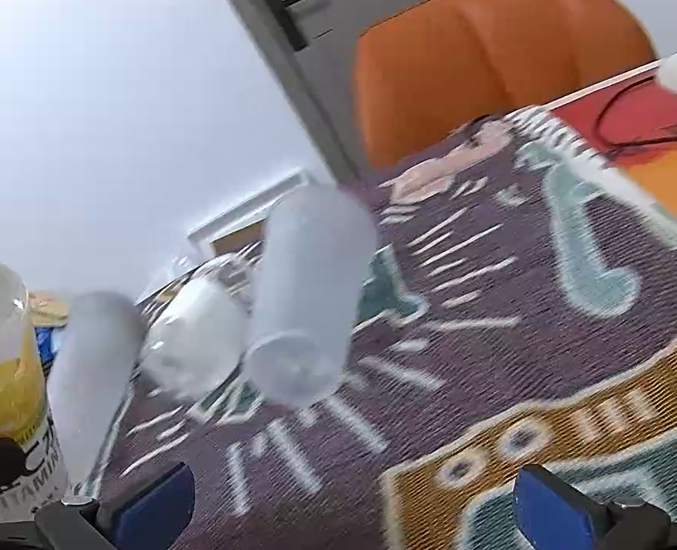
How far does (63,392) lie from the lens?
1.334 feet

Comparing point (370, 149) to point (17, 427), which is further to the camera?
point (370, 149)

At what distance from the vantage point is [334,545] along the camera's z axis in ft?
0.74

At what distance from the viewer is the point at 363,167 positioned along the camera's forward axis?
183.7cm

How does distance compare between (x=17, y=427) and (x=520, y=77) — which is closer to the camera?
(x=17, y=427)

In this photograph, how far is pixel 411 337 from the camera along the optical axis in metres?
0.33

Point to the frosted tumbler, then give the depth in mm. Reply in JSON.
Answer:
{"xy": [310, 300], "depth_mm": 331}

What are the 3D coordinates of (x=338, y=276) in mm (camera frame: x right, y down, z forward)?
(0, 1, 354)

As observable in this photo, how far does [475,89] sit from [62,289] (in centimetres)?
171.9

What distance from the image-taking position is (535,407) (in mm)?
229

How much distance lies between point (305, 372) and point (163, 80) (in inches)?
64.86

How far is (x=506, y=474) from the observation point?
0.21 metres

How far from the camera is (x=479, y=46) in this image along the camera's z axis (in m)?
0.84

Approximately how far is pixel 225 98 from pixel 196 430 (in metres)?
1.55

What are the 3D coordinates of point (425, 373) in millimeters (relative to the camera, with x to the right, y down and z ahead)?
(45, 51, 296)

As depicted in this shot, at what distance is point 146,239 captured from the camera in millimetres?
1936

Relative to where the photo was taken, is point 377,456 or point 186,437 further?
point 186,437

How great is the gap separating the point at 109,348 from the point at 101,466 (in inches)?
4.40
